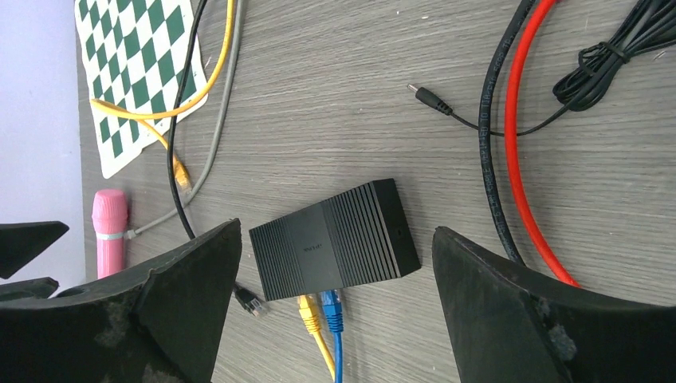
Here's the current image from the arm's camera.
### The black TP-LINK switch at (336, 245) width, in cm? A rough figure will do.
~6 cm

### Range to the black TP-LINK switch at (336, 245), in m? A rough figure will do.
~0.25 m

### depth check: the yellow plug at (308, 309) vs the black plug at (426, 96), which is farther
the yellow plug

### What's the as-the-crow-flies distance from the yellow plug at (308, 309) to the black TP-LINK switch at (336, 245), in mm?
~71 mm

